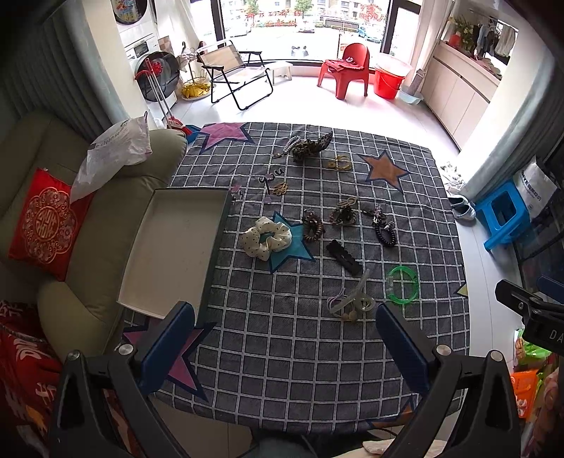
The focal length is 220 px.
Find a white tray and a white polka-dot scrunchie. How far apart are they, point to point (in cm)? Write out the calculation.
White tray: at (173, 256), depth ≈ 42.4 cm
White polka-dot scrunchie: at (281, 240), depth ≈ 41.2 cm
Gap in the image plane ≈ 23.5 cm
Depth gap = 42.4 - 41.2 = 1.2 cm
Distance = √(gap in the image plane² + depth gap²) = √(23.5² + 1.2²) = 23.5 cm
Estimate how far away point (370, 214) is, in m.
0.46
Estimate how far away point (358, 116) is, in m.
1.55
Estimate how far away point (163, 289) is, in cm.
39.5
